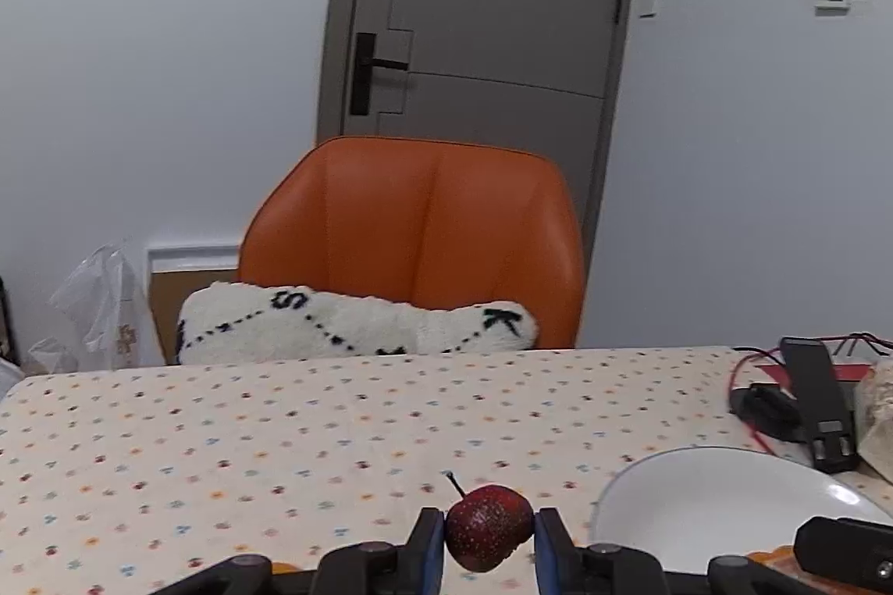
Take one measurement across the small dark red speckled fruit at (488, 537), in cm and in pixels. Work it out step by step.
True size ~ 2.3 cm
Edge pixels: (487, 572), (490, 485)
Size in the image = sqrt((490 - 487)**2 + (572 - 485)**2) = 87 px
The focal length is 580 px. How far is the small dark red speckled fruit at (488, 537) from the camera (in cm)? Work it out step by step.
Depth = focal length * true size / size in the image = 580 * 2.3 / 87 = 15.3 cm
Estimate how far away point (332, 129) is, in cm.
144.9
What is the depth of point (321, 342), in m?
0.70
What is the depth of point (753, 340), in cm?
120.1
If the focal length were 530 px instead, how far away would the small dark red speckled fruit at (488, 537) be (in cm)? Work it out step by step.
Depth = focal length * true size / size in the image = 530 * 2.3 / 87 = 14.0 cm
